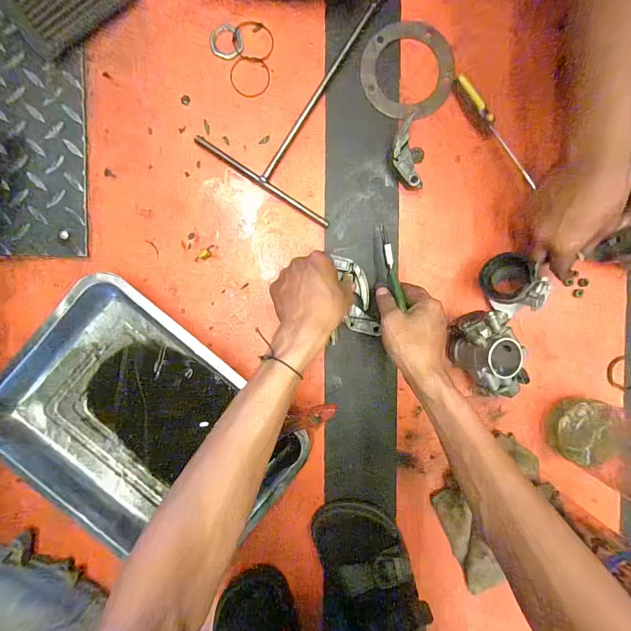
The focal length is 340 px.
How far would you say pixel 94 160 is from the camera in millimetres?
440

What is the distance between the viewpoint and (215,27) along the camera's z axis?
434mm

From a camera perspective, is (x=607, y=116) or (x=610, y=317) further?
(x=610, y=317)

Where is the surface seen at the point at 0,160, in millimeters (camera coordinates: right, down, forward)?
(-391, -193, 423)

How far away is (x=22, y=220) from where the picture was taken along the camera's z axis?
434 mm

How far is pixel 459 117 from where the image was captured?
1.469ft

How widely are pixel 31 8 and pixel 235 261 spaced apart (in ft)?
1.270

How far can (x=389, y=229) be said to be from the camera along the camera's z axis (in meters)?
0.448

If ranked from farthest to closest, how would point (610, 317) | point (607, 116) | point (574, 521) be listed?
point (610, 317)
point (574, 521)
point (607, 116)

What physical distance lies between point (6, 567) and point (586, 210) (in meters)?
0.770

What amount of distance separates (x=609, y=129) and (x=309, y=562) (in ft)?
1.895

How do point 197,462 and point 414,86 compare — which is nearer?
point 197,462

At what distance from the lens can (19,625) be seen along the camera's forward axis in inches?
16.03

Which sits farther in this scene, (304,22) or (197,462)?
(304,22)

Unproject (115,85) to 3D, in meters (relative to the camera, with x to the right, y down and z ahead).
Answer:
(-0.256, -0.294, 0.436)

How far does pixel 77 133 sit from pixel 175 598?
20.33 inches

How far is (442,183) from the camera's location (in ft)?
1.484

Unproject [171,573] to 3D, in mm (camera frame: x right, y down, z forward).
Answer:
(-96, 173, 228)

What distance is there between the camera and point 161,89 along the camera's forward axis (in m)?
0.438

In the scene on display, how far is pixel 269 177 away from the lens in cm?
43.8

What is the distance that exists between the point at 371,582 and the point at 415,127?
58.0 cm

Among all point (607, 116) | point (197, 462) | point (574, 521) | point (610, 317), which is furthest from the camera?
point (610, 317)

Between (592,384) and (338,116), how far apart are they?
1.609ft
